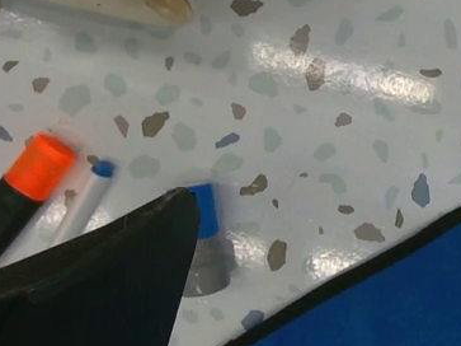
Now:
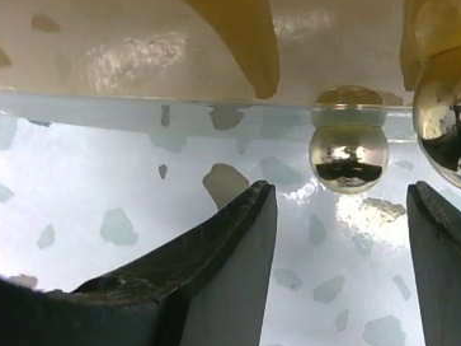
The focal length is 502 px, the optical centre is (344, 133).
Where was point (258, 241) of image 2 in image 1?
on the gripper
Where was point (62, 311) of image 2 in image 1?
on the gripper
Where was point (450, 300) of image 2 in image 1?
on the gripper
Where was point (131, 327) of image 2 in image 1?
on the gripper
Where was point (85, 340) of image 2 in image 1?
on the gripper
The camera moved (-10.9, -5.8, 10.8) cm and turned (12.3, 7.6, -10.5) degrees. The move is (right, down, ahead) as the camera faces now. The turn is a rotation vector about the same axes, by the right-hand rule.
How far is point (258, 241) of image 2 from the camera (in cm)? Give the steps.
In image 1: it moves with the camera, so can't triangulate
Depth by eye ≈ 12.6 cm
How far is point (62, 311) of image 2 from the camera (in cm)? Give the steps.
In image 1: it moves with the camera, so can't triangulate
Depth by eye ≈ 4.2 cm
